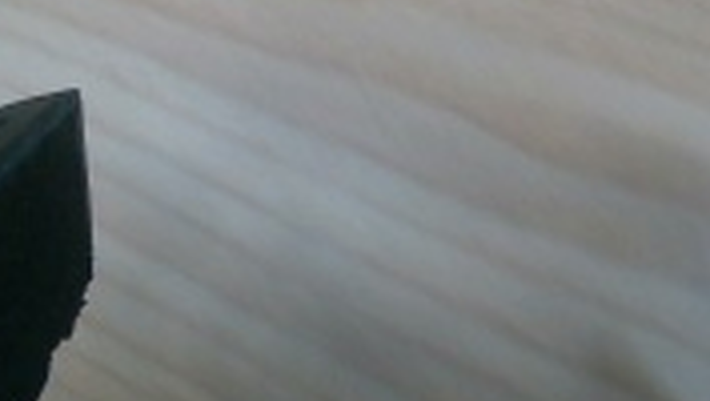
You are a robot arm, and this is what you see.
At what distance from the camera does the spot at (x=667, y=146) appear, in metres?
Depth: 0.136 m.
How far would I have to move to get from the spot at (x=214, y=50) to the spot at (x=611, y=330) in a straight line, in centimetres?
~7.6 cm
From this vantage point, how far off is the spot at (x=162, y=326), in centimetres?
It's roughly 12.6 cm from the lens.
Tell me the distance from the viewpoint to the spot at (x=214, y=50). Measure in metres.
Estimated at 0.145 m.
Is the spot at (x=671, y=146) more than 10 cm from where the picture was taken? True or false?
true
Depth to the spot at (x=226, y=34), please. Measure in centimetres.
14.7 cm or so.
